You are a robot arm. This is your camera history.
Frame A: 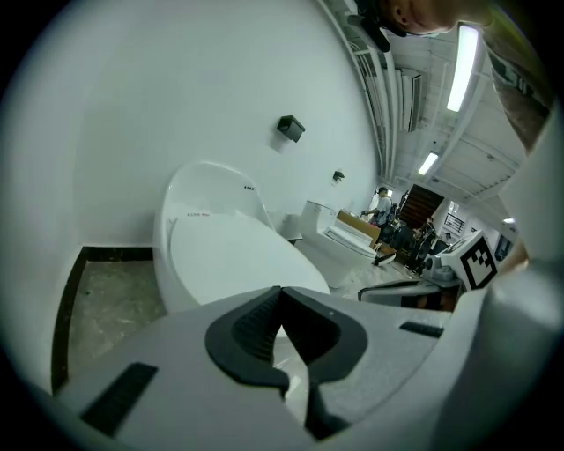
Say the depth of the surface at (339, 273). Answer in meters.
1.038
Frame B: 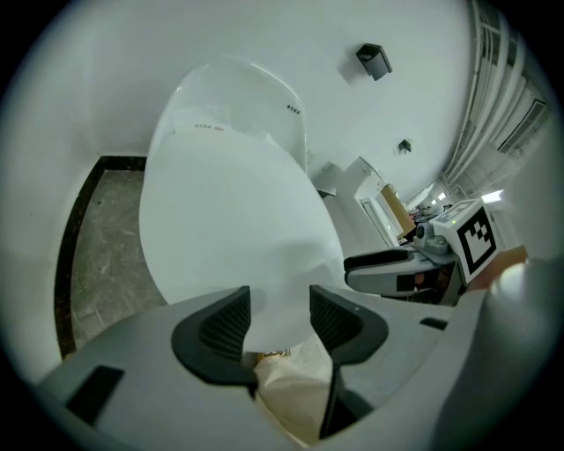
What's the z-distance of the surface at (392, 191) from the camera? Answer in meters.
1.764
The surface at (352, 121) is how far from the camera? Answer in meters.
0.707
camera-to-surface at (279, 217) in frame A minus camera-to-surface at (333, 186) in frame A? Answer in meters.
-0.540
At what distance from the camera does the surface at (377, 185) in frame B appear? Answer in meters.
0.952
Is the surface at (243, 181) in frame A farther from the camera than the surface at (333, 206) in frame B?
no
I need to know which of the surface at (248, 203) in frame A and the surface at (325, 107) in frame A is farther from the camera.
surface at (325, 107) in frame A
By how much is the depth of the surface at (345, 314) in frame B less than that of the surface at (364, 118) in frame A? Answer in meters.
1.637
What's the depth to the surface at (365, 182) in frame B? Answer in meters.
0.830
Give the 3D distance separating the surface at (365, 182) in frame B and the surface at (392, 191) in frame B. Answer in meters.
1.551
